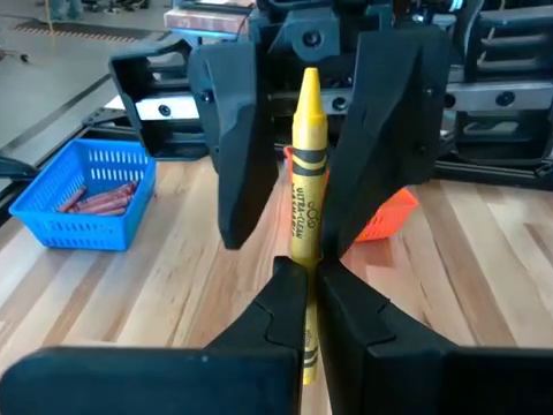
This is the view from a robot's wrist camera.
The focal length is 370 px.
Distance of point (340, 46) from the lens in cm? Answer in a sentence.
Point (340, 46) appears at a camera distance of 14.9 centimeters.
Estimate the camera's range to point (211, 315). I need it in cm. Answer in a sentence.
Along the camera's viewing axis, point (211, 315) is 34.2 centimeters out.
How much farther off is point (78, 98) than point (355, 322) in cm? Answer in a sentence.
Seen from the camera, point (78, 98) lies further off than point (355, 322) by about 274.7 centimeters.
What is the depth value of point (506, 92) in cm? Answer in a sentence.
Along the camera's viewing axis, point (506, 92) is 13.8 centimeters out.
Depth estimate for point (366, 332), please. I need it in cm. Answer in a sentence.
The range from the camera to point (366, 332) is 6.3 centimeters.
